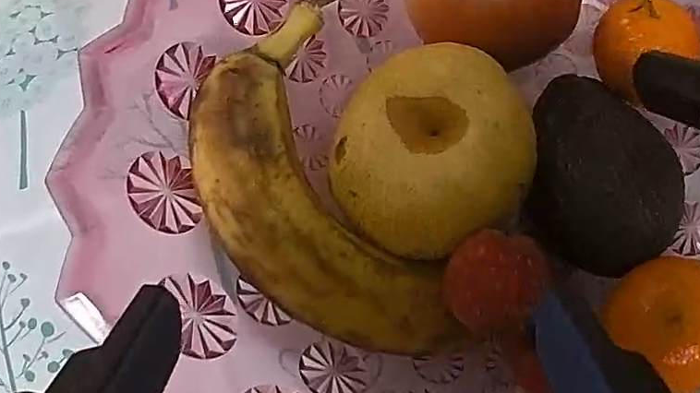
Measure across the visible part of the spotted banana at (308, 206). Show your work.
Real size ~ 10.7 cm
Opposite edges: (244, 50), (367, 350)
Size in pixels = sqrt((367 - 244)**2 + (350 - 50)**2) = 324 px
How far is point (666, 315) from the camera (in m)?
0.14
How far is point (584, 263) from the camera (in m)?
0.18
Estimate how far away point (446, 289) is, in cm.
16.0
